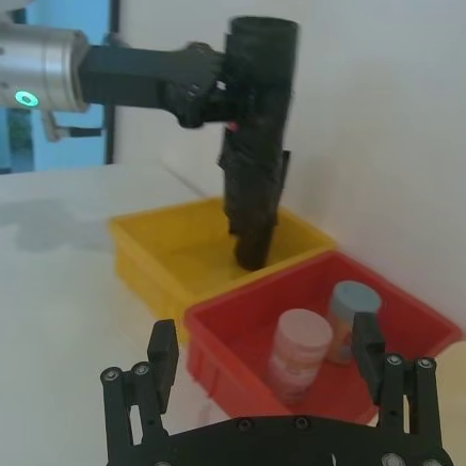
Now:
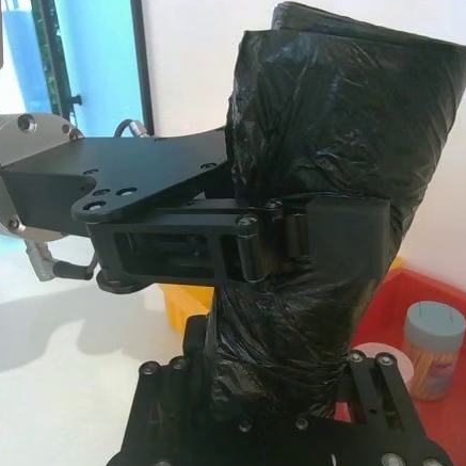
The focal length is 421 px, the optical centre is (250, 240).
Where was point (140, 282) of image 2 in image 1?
moved
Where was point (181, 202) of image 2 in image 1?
moved
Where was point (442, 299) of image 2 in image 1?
[364, 281]
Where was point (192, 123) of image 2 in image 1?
hidden
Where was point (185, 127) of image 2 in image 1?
hidden
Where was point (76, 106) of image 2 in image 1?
hidden
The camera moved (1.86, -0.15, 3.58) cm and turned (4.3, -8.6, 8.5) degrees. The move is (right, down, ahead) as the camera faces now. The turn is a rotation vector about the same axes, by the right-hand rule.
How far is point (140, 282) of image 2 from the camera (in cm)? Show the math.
In image 1: it moved, so can't triangulate
Depth ≈ 11.4 cm
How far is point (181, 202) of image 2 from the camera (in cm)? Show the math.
In image 1: it moved, so can't triangulate
Depth ≈ 12.0 cm
